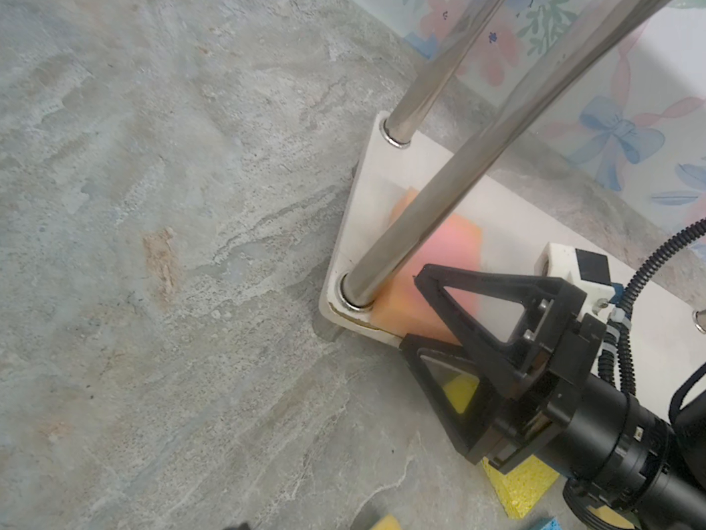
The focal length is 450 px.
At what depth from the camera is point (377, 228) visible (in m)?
0.35

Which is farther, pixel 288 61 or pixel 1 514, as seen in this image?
pixel 288 61

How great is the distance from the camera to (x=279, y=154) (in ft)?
1.41

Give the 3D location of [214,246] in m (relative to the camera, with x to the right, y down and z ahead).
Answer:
(-0.097, -0.011, 0.368)

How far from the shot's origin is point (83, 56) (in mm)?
398

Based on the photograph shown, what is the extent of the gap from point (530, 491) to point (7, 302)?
1.251ft

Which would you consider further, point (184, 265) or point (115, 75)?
point (115, 75)

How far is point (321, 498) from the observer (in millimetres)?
313

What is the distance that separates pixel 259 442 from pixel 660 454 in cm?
24.7

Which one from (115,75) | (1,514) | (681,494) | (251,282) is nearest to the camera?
(681,494)

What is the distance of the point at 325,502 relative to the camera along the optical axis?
31.3cm

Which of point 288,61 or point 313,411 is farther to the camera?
point 288,61

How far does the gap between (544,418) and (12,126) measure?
373 millimetres

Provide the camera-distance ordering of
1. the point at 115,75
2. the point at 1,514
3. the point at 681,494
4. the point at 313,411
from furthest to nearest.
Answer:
the point at 115,75
the point at 313,411
the point at 1,514
the point at 681,494

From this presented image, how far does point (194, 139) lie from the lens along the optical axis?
1.321 feet

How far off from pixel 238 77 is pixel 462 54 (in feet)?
0.71

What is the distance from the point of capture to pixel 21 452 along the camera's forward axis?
0.28 metres

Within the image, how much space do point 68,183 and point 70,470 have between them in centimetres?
17.3

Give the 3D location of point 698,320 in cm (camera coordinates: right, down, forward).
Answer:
(44.2, 6.7, 49.1)

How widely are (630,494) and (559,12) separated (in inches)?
21.34

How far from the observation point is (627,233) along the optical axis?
633 millimetres

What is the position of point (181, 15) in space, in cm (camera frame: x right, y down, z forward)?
(-14.3, -20.5, 45.5)

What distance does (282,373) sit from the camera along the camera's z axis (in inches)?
13.49
